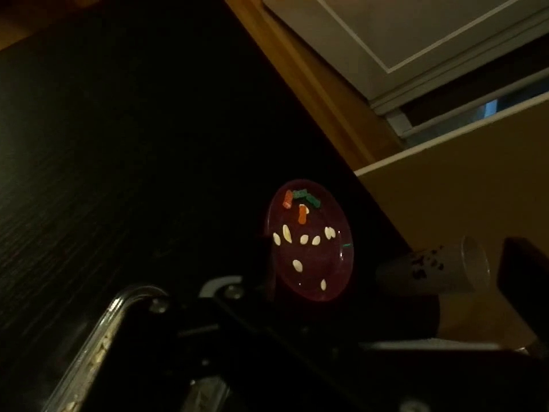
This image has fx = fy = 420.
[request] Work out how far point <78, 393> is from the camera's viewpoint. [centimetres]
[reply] Roughly 36.3 centimetres.
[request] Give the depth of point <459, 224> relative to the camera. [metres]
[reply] 0.992 metres or so.
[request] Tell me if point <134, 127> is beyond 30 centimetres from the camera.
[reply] yes
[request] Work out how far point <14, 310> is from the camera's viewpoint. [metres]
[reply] Roughly 0.371 metres.
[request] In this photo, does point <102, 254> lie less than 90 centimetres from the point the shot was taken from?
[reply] yes
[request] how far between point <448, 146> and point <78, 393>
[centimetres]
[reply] Roughly 115.5 centimetres in a straight line.
